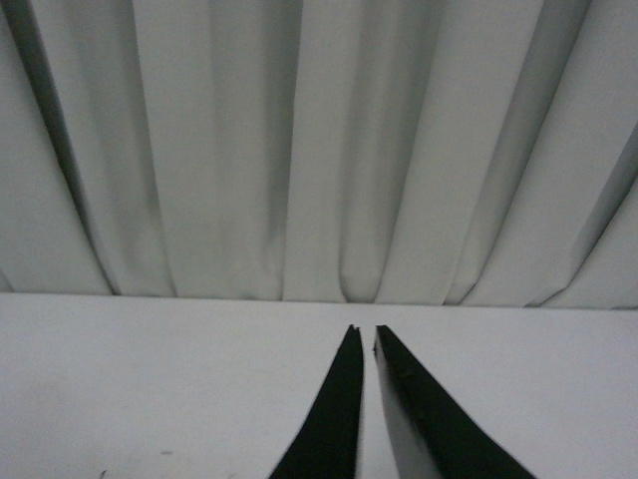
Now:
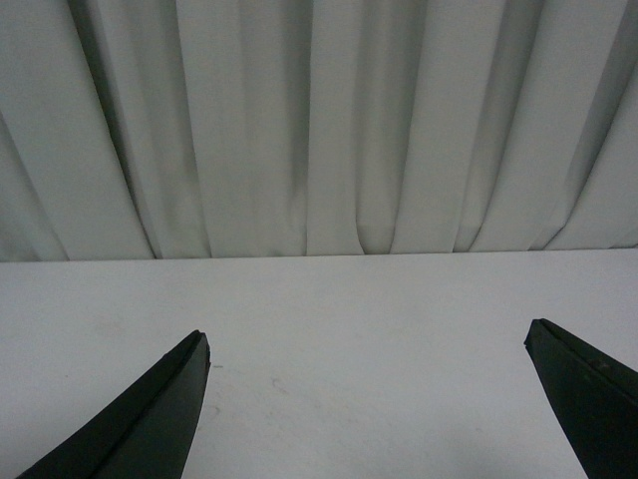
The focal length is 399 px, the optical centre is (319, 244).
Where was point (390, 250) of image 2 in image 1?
[374, 300]
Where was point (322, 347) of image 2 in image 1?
[289, 427]
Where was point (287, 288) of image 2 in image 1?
[257, 343]
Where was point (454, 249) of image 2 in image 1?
[444, 303]
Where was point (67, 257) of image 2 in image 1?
[11, 288]
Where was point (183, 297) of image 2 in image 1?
[138, 349]
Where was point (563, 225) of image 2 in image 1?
[565, 284]
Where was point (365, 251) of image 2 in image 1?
[347, 300]
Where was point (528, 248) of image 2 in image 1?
[524, 305]
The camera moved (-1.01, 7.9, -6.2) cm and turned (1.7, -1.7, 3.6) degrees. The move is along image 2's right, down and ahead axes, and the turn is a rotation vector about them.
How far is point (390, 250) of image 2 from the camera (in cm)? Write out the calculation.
Match in image 1: (374, 300)
Lens distortion: small
With the camera's turn undone = (374, 300) rotated by (-1.7, 1.7, -3.6) degrees = (390, 308)
Parallax in y = 308 - 250 = 58 px
Pixels from centre = 308 - 244 = 64 px
Depth = (focal length * move down - pixels from centre * move ahead) / parallax = (399 * 7.9 - 64 * (-6.2)) / 58 = (3152.1 - (-396.8)) / 58 = 3548.9 / 58 = 61.2 cm
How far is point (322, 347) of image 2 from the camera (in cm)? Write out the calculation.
Match in image 1: (289, 427)
Lens distortion: small
With the camera's turn undone = (289, 427) rotated by (-1.7, 1.7, -3.6) degrees = (313, 442)
Parallax in y = 442 - 347 = 95 px
Pixels from centre = 442 - 244 = 198 px
Depth = (focal length * move down - pixels from centre * move ahead) / parallax = (399 * 7.9 - 198 * (-6.2)) / 95 = (3152.1 - (-1227.6)) / 95 = 4379.7 / 95 = 46.1 cm
